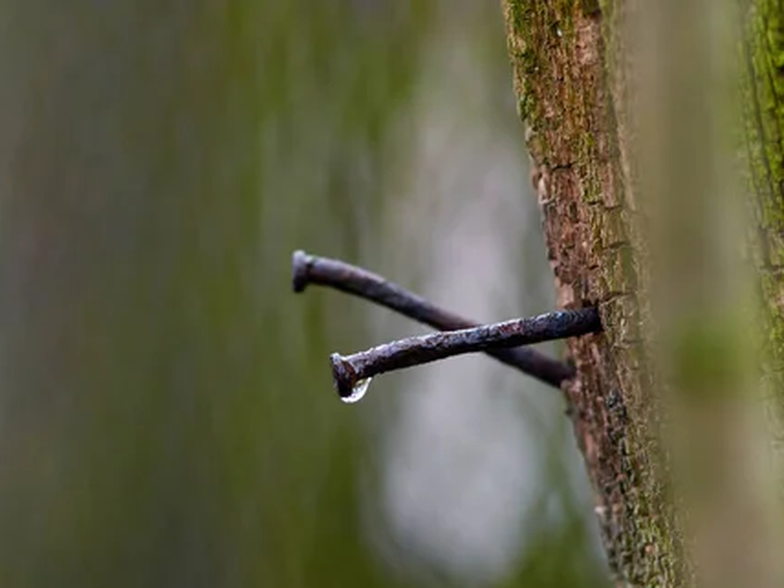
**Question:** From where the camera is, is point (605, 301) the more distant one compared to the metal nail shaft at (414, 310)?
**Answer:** No

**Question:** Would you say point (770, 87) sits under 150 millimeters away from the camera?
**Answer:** No

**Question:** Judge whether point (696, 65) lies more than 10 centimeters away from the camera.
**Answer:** Yes

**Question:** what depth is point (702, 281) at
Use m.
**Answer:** 0.222

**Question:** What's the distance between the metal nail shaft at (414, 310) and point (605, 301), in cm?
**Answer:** 5.0

